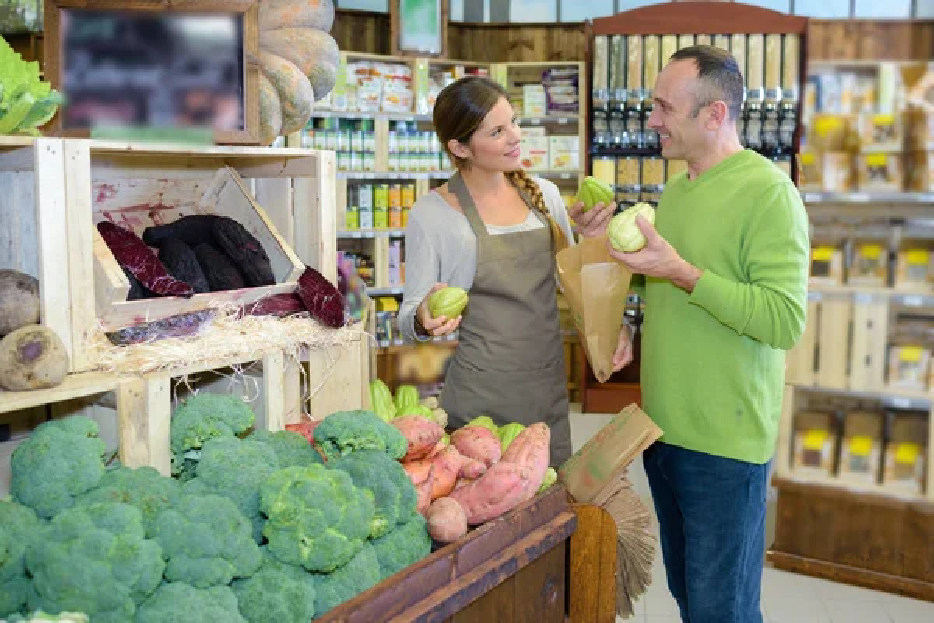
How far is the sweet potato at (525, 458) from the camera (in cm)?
203.1
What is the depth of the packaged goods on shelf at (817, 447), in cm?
406.2
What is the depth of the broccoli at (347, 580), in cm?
156.2
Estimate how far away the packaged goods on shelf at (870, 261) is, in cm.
395.7
